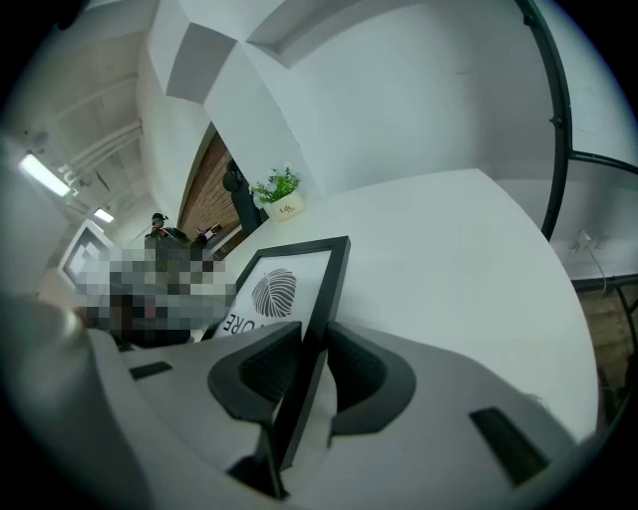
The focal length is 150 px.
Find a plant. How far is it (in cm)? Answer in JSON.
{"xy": [282, 183], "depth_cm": 46.4}
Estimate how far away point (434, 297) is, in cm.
12.1
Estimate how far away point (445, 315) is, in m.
0.104
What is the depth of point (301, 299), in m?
0.133
